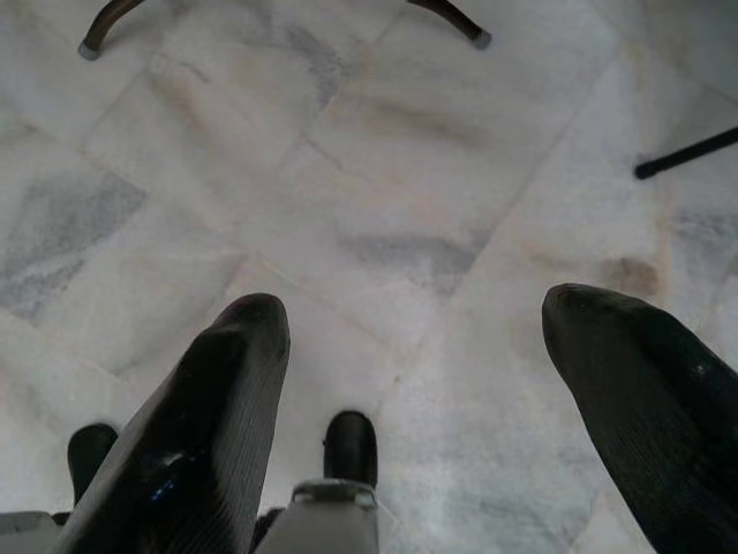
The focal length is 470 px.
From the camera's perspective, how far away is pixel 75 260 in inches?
26.46

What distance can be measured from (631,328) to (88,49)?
0.891 meters

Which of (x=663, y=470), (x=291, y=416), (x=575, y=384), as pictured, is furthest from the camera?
(x=291, y=416)

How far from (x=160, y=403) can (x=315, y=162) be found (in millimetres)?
670

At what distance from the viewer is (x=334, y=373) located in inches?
25.47

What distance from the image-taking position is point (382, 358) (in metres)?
0.653

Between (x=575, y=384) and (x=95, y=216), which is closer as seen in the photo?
(x=575, y=384)

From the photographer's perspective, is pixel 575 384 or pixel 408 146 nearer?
pixel 575 384

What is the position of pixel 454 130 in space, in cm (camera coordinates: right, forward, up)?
(12.8, 71.3, 21.8)

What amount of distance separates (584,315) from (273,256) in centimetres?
61.9

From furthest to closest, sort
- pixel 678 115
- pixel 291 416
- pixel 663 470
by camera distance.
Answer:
1. pixel 678 115
2. pixel 291 416
3. pixel 663 470

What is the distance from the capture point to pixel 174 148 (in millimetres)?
702

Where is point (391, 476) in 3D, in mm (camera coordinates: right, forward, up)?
(26, 624, -273)

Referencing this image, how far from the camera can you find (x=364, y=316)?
2.180ft

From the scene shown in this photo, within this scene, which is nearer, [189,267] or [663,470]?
[663,470]

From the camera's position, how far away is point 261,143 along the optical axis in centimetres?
70.6

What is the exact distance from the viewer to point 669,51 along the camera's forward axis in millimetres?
808

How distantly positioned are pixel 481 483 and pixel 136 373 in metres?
0.495

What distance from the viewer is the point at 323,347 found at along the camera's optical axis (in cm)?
65.4

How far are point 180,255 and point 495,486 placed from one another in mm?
545

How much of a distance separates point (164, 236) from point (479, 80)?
538 mm

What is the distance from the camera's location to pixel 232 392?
0.207 feet

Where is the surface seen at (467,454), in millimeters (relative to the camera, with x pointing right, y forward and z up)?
(130, 628, -245)
